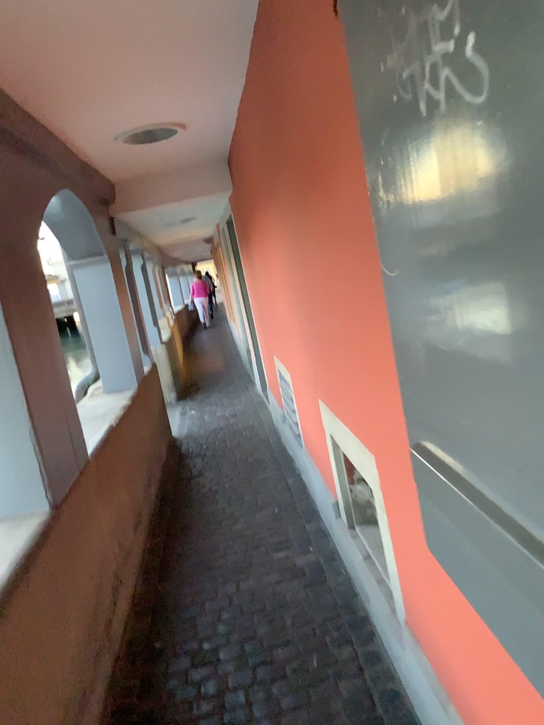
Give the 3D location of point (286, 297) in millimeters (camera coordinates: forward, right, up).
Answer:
(2850, 73, 270)

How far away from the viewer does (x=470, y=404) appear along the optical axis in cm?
74

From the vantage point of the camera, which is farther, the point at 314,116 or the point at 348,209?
the point at 314,116

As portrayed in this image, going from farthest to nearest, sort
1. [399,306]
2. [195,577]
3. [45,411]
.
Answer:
1. [195,577]
2. [45,411]
3. [399,306]

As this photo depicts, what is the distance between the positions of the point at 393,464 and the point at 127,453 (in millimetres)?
2239

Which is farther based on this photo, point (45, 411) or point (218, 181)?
point (218, 181)

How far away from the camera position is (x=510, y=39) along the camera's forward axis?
19.6 inches

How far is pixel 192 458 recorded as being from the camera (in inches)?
187

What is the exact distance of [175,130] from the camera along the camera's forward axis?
3.28 m

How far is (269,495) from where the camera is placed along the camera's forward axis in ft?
12.2

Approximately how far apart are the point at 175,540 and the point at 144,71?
7.80ft

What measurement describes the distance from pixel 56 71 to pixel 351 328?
4.82 feet

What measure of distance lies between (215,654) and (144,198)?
353cm

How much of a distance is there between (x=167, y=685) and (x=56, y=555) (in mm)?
630

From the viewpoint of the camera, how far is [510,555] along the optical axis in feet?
2.19

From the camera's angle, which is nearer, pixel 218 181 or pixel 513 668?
pixel 513 668

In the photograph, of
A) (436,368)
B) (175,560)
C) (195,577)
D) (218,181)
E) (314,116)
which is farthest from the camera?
(218,181)

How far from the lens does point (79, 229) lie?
401 centimetres

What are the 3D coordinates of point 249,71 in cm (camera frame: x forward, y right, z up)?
(252, -9, 119)

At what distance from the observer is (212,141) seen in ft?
12.1

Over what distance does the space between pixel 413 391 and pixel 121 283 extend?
3.72m

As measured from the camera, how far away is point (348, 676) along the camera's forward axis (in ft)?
6.52

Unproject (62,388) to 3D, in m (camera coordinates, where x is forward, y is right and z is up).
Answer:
(2.42, -0.83, -0.13)
